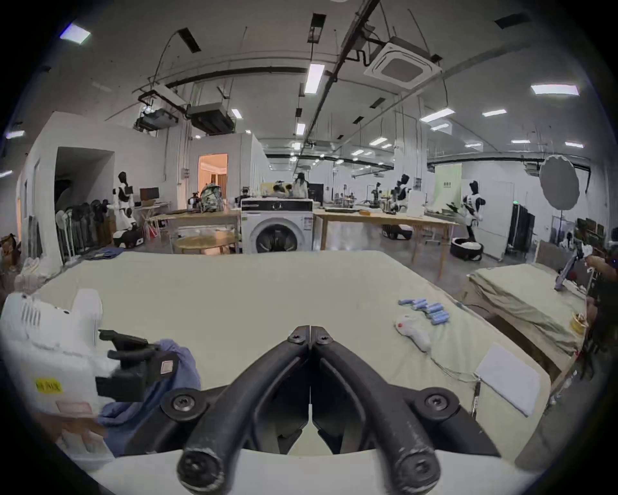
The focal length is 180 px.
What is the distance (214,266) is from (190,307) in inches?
13.11

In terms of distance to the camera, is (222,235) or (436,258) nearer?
(222,235)

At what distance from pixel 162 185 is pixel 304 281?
648.0 cm

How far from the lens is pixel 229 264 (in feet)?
2.675

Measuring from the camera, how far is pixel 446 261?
260.3 cm

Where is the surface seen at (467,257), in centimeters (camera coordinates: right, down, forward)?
(298.9, 19.3, 259.1)

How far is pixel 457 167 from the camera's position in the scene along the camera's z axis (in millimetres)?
3221

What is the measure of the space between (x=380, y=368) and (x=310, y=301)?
0.296 meters

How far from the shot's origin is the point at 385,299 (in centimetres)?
56.4

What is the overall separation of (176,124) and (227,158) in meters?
2.226

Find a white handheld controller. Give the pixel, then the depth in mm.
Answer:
(412, 332), 377 mm

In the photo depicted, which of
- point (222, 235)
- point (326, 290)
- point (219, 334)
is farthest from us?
point (222, 235)

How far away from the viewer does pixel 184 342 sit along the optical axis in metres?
0.332

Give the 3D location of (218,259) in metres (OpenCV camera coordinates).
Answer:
(-0.468, 0.061, 0.867)

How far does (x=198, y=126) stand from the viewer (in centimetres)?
407.7

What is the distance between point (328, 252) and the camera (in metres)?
1.033

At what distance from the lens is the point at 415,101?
455.8cm

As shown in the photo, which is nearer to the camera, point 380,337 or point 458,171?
point 380,337
